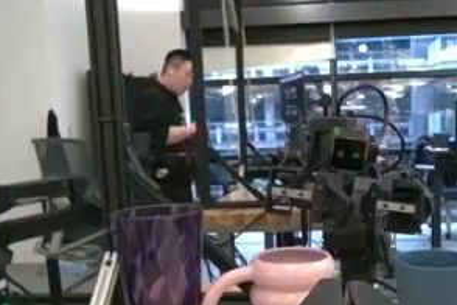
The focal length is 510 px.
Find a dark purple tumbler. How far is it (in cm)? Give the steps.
Location: (159, 231)
Edge pixels: (123, 288), (199, 288)
Size in pixels = 199 − 123 = 76 px
Real size ≈ 7.3 cm
Depth = focal length × real size ÷ size in pixels = 510 × 7.3 ÷ 76 = 49.0 cm
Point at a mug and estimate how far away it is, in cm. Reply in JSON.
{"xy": [286, 269], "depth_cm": 48.5}
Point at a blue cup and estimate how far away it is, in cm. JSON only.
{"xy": [436, 271], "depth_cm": 46.6}
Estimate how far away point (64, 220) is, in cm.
92.1
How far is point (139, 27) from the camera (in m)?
4.369
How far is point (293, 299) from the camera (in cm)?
48.4
